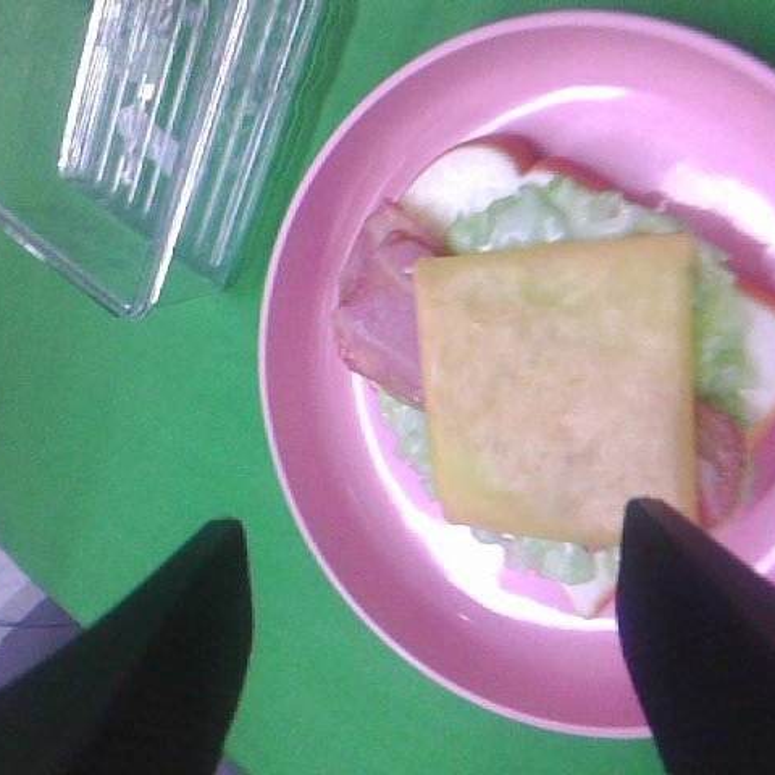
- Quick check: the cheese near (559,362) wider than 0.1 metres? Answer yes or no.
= No.
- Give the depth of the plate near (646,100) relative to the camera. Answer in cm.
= 23.0
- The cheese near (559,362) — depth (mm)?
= 230
